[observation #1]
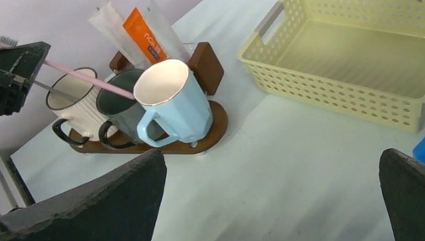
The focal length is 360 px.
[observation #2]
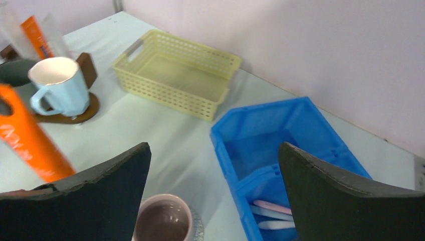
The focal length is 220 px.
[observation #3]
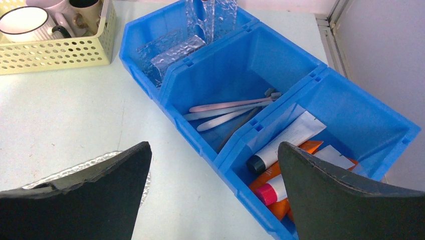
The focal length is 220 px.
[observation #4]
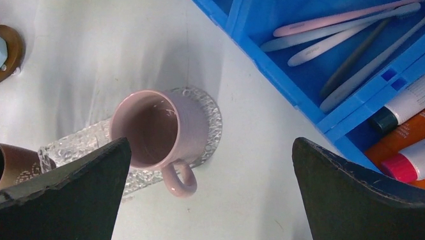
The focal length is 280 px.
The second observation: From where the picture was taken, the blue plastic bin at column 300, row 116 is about 52.4 centimetres away.
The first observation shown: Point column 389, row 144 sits 46.1 centimetres from the camera.
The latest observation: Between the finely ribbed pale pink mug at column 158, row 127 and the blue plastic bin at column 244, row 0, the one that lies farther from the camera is the finely ribbed pale pink mug.
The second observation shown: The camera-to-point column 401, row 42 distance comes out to 47.6 centimetres.
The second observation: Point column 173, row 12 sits 75.8 centimetres from the camera.
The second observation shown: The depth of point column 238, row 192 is 39.3 centimetres.
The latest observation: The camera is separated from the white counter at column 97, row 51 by 44.2 centimetres.
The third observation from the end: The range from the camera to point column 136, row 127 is 52.1 centimetres.
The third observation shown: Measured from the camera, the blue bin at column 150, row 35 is 43.2 centimetres away.
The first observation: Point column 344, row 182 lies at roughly 45.7 centimetres from the camera.
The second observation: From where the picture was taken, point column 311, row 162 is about 10.3 centimetres away.
